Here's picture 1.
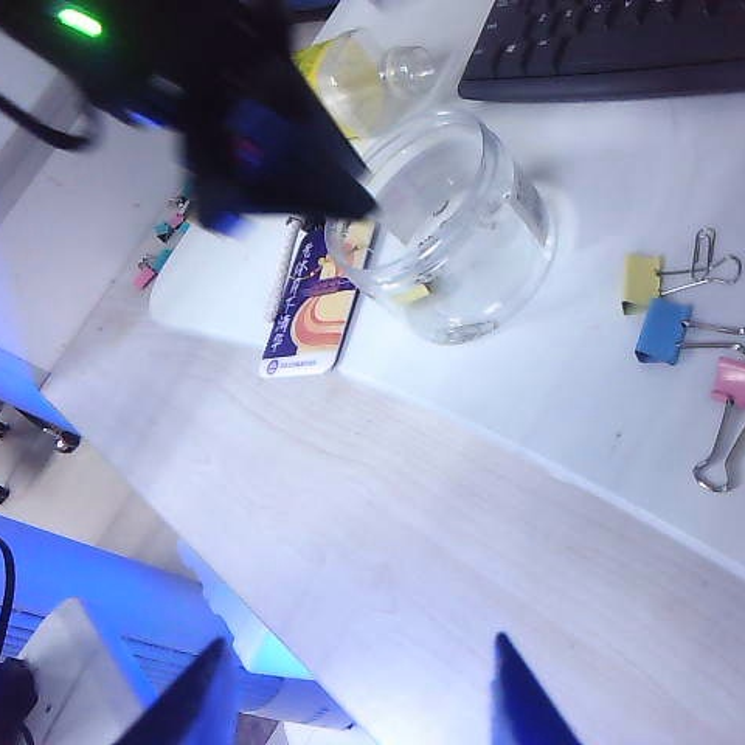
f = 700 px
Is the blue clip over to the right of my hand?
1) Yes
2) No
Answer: 1) Yes
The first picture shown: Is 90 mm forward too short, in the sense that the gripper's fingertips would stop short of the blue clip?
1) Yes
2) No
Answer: 1) Yes
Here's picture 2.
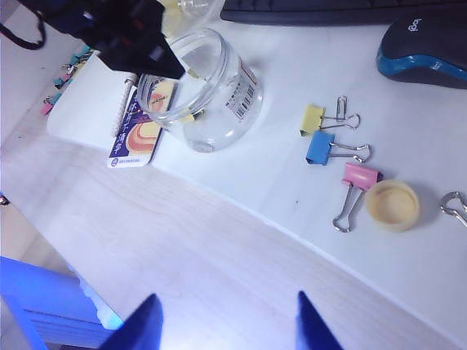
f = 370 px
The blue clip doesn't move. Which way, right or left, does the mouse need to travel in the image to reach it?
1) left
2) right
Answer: 1) left
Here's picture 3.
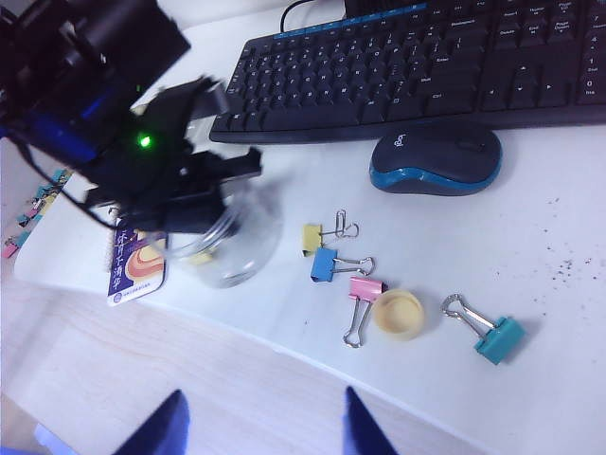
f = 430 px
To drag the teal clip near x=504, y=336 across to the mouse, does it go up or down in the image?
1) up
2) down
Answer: 1) up
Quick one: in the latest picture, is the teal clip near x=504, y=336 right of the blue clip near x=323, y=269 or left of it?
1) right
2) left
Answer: 1) right
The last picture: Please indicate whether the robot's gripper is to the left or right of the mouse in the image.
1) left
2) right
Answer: 1) left
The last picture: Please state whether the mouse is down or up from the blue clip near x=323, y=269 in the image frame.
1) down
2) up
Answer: 2) up
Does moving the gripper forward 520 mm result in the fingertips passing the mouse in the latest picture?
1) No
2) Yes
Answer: 2) Yes
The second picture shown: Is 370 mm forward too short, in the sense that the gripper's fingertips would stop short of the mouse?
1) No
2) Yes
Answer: 1) No
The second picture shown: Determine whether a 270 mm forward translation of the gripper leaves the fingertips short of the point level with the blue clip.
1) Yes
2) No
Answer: 2) No
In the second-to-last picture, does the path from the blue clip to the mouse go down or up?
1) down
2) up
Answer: 2) up
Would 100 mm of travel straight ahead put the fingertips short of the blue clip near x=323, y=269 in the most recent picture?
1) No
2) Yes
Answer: 2) Yes
